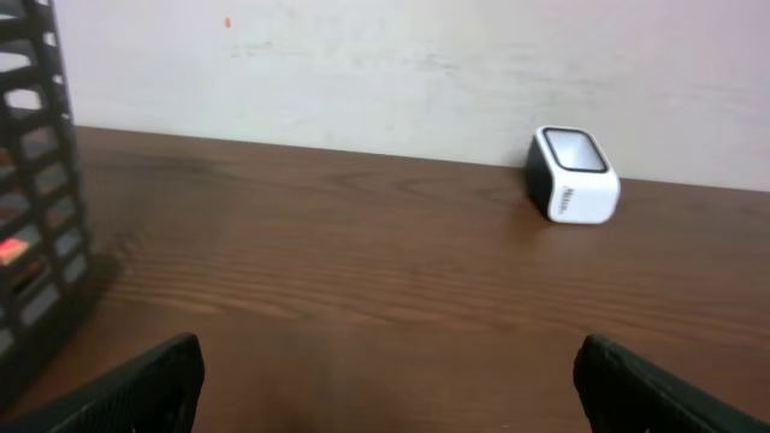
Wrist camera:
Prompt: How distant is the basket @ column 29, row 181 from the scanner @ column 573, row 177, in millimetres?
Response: about 487 millimetres

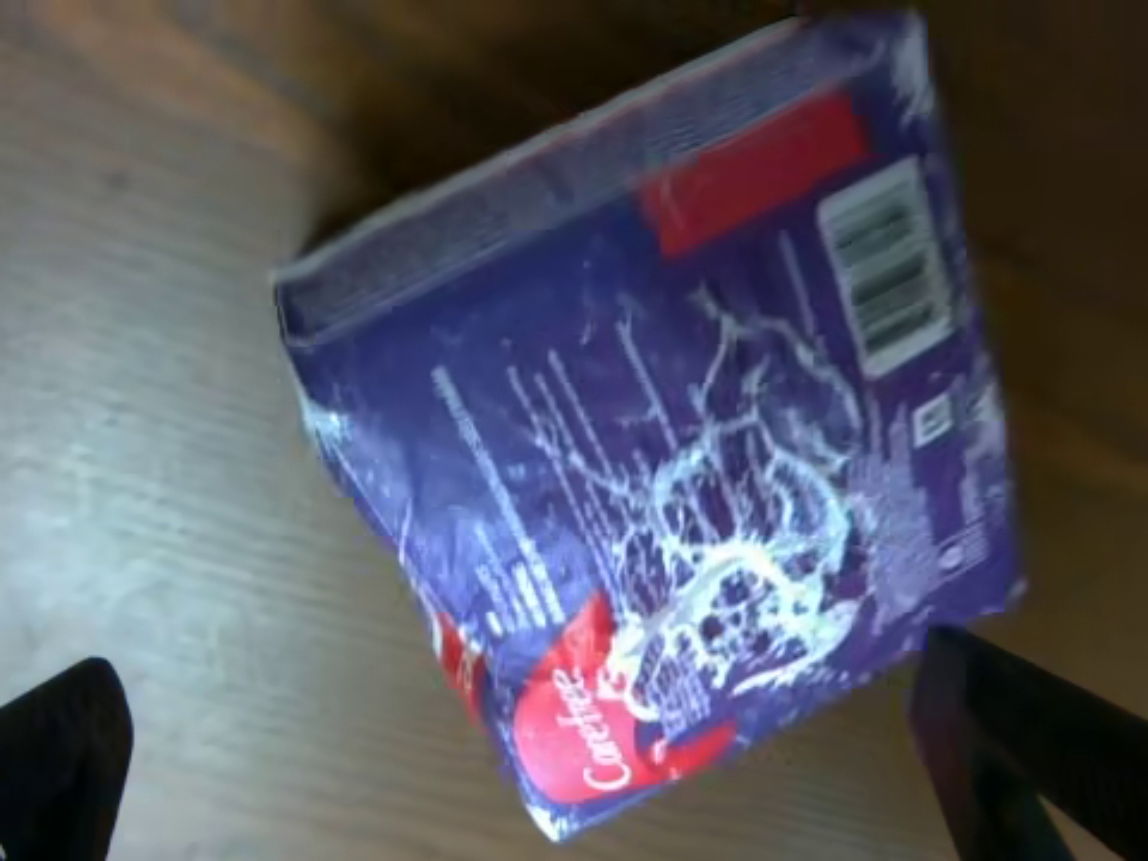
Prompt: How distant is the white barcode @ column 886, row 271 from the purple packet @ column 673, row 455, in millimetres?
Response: about 47 millimetres

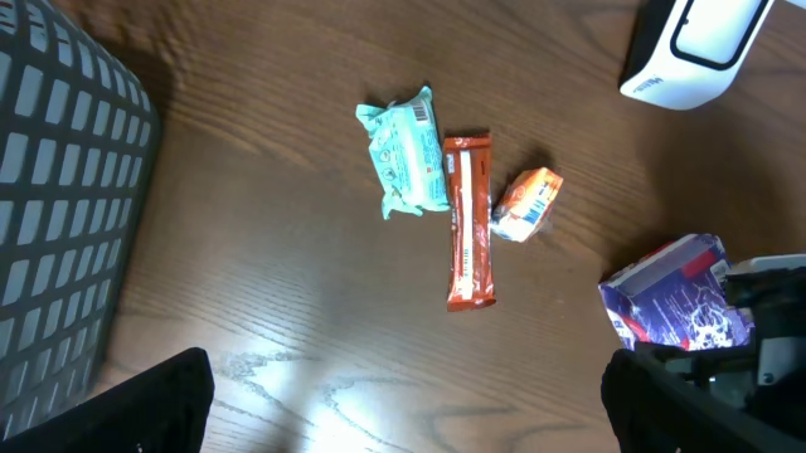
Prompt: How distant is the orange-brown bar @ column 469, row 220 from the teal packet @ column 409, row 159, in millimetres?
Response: about 88 millimetres

